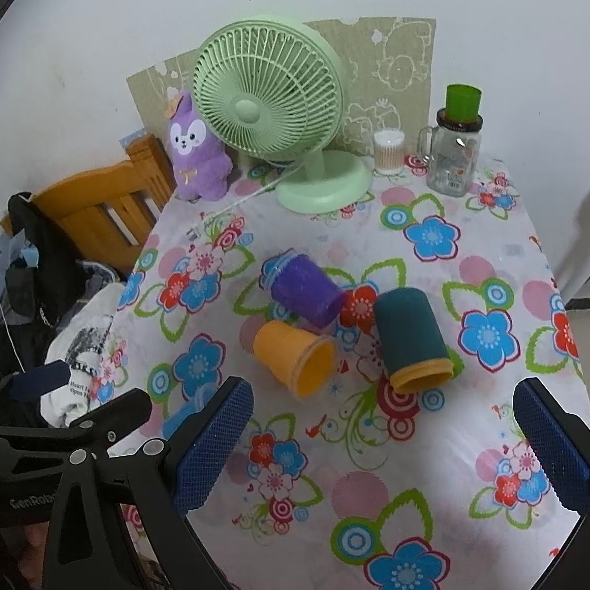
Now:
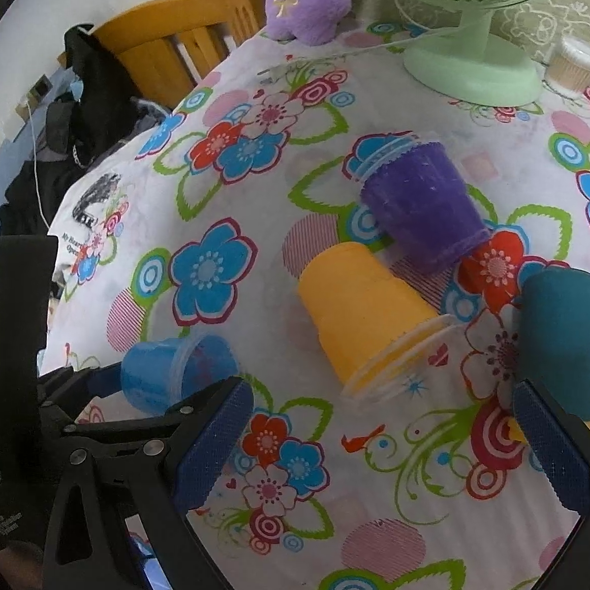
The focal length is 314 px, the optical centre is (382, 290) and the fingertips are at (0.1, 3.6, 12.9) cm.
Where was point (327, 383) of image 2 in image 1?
[287, 402]
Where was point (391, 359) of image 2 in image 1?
[317, 376]
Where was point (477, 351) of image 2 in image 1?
[363, 356]
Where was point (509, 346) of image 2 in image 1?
[380, 347]
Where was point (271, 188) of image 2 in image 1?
[221, 308]
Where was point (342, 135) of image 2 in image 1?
[252, 264]
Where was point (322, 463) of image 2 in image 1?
[299, 449]
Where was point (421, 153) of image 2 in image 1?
[293, 263]
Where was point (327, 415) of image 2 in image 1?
[292, 420]
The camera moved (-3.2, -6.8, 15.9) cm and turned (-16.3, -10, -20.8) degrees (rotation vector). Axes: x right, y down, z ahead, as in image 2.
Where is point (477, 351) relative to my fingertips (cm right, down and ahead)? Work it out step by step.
Match in image 1: (363, 356)
Lens distortion: small
With the camera's turn undone = (363, 356) rotated by (16.3, 10, 20.8) degrees = (411, 266)
Disparity in y = 266 - 351 = -85 px
Pixels from centre = 266 - 290 = -24 px
Depth = (focal length * move down - pixels from centre * move ahead) / disparity = (314 * (-6.8) - (-24) * 15.9) / (-85) = (-2135.2 - (-381.6)) / (-85) = -1753.6 / (-85) = 20.6 cm
Right of the camera ≈ 6.6 cm
Down from the camera ≈ 4.2 cm
Offset = (right, down, depth) - fingertips = (6.6, 4.2, 20.6) - (0.1, 3.6, 12.9) = (6.5, 0.6, 7.7) cm
Between the fingers? no
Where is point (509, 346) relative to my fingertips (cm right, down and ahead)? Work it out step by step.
Match in image 1: (380, 347)
Lens distortion: small
With the camera's turn undone = (380, 347) rotated by (16.3, 10, 20.8) degrees = (430, 264)
Disparity in y = 264 - 346 = -82 px
Pixels from centre = 264 - 290 = -26 px
Depth = (focal length * move down - pixels from centre * move ahead) / disparity = (314 * (-6.8) - (-26) * 15.9) / (-82) = (-2135.2 - (-413.4)) / (-82) = -1721.8 / (-82) = 21.0 cm
Right of the camera ≈ 9.2 cm
Down from the camera ≈ 4.1 cm
Offset = (right, down, depth) - fingertips = (9.2, 4.1, 21.0) - (0.1, 3.6, 12.9) = (9.1, 0.5, 8.1) cm
Between the fingers? no
